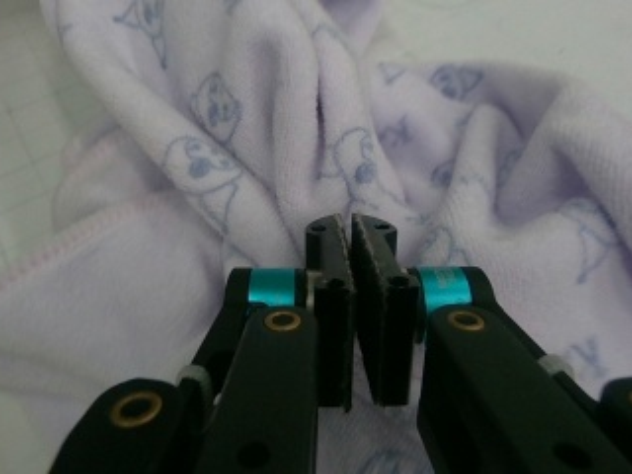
Compute the depth of the towel located at (210, 127) in camera coordinates. -> Roughly 15.5 cm
depth of the spot at (117, 334) relative to the spot at (522, 348), how much more -> Roughly 7.0 cm
For the log: distance between the towel located at (210, 127) and the spot at (324, 113)? -> Roughly 4.2 cm
